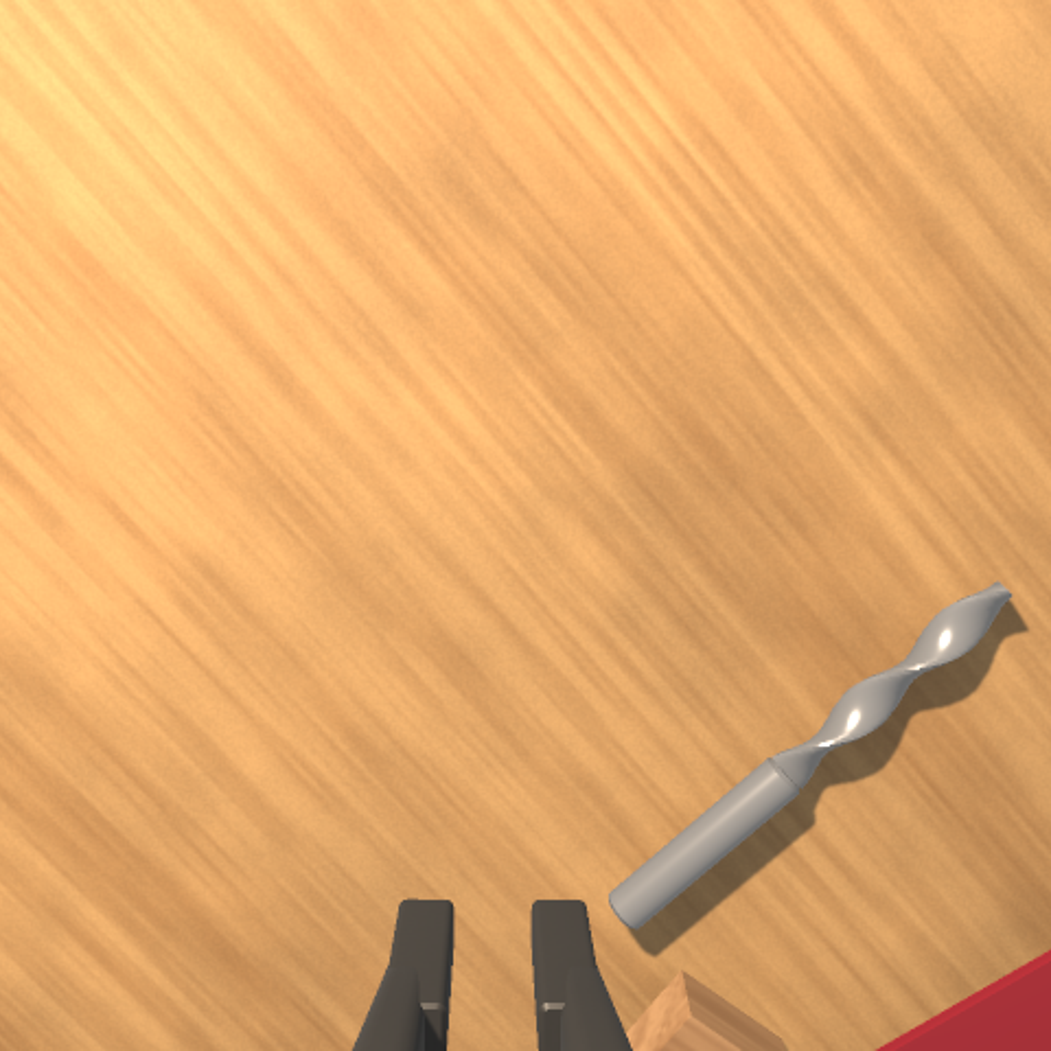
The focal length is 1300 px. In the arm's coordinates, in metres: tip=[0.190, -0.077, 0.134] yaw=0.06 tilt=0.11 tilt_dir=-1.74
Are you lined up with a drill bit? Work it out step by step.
Drill bit: at (800, 763)
Where the gripper would land: (506, 663)
Error right in the image ~ 0.058 m
Error up in the image ~ -0.018 m
Image right, in the arm's axes = (cos(yaw), sin(yaw)) = (cos(0.06), sin(0.06)) = (0.998, 0.060)
Image up, in the arm's axes = (-sin(yaw), cos(yaw)) = (-0.060, 0.998)
Move = error right * image right + error up * image up = 0.058 * (0.998, 0.060) + (-0.018) * (-0.060, 0.998) = (0.059, -0.014) m
Goal = tip + move = (0.190, -0.077) + (0.059, -0.014) = (0.249, -0.091) m
Distance to move = sqrt(0.059**2 + (-0.014)**2) = 0.061 m
Lined up (within 0.02 m)? 0.061 >= 0.02, so no
